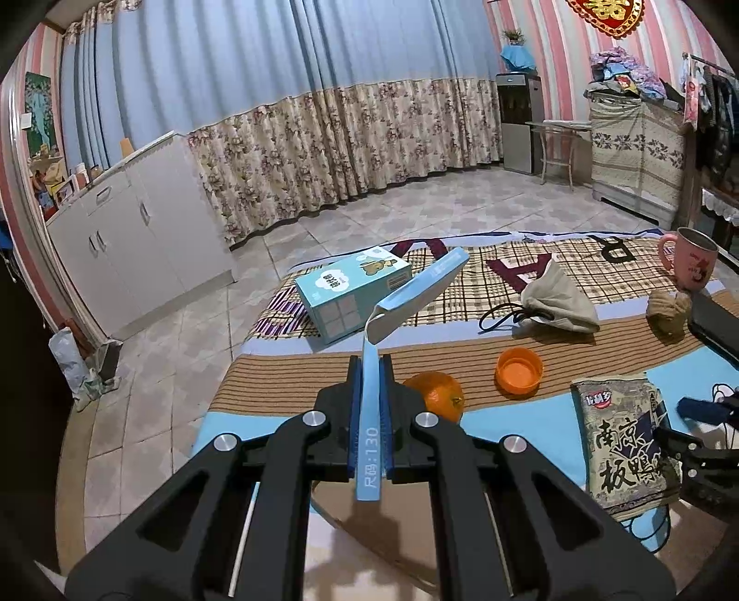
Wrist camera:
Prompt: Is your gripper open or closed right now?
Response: My gripper is closed around a light-blue strip.

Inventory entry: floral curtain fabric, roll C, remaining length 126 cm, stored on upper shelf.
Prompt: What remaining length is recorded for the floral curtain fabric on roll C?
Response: 126 cm

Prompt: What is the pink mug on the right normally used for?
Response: It is normally used for drinking beverages.

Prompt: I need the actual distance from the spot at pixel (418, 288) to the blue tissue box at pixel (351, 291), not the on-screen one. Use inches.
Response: 5.2 in.

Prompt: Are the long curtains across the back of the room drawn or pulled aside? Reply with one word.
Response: Drawn

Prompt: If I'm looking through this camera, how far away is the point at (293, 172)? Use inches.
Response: 76.5 in.

